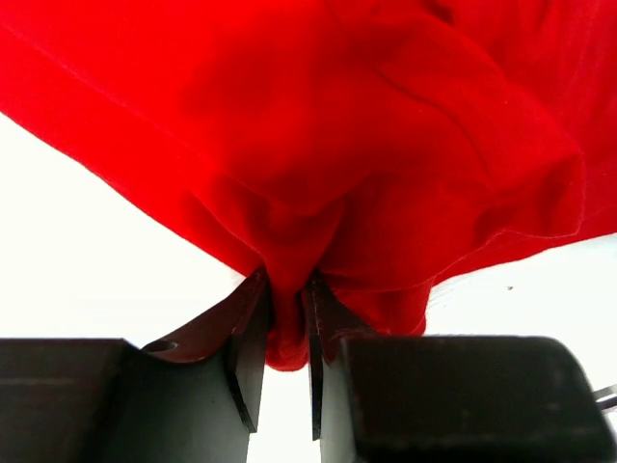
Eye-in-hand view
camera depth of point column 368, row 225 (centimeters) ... 12
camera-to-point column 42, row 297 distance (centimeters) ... 15
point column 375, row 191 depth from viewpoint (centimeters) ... 12
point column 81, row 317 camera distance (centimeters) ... 16
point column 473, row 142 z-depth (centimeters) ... 11
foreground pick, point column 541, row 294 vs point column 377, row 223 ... point column 377, row 223
